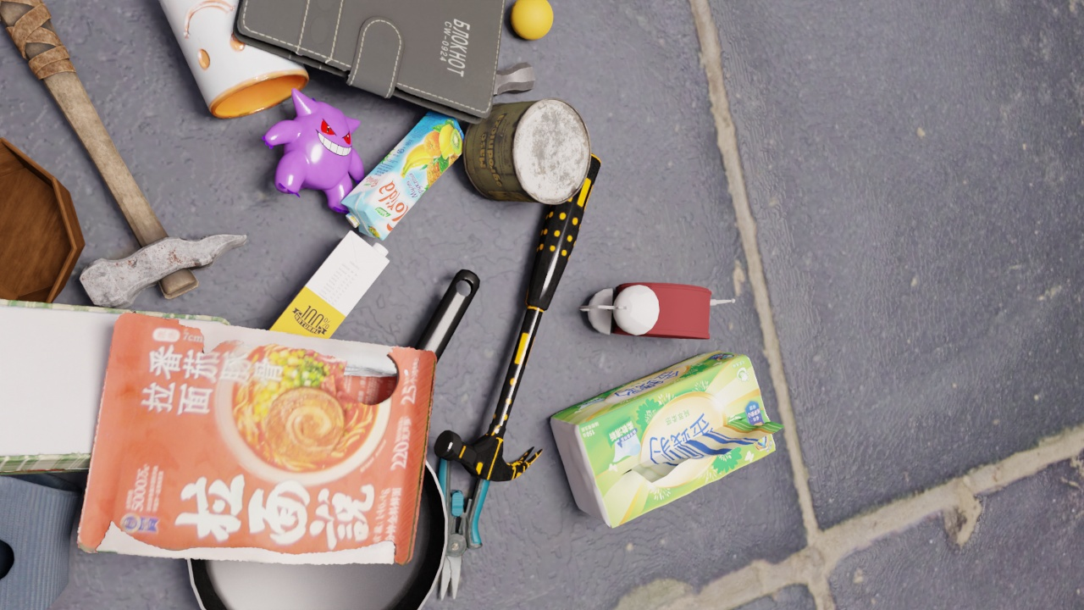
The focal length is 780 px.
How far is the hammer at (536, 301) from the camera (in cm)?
71.5
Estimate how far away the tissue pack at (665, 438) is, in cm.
71.3
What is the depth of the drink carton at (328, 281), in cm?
65.0
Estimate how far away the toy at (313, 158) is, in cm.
65.1
